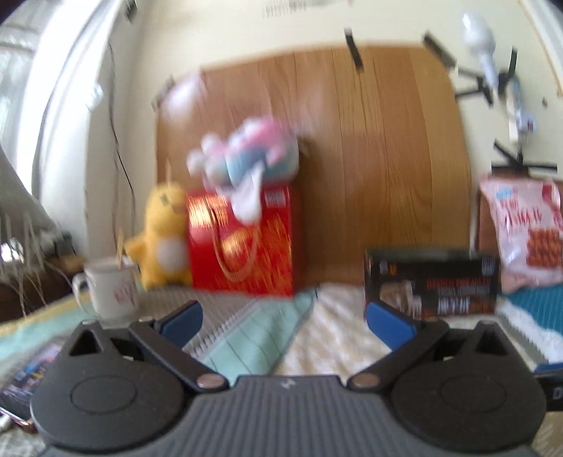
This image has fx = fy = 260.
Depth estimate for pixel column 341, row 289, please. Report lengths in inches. 18.3 in
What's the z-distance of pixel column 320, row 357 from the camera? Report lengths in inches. 9.6 in
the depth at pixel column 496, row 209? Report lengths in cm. 38.1 cm
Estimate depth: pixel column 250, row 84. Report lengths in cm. 53.4 cm
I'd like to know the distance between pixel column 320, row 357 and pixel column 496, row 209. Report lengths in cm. 42.8 cm
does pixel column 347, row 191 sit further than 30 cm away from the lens yes
